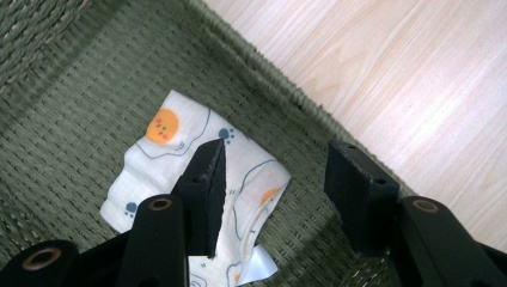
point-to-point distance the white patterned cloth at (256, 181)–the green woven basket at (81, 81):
20.8 centimetres
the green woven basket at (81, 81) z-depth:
26.7 centimetres
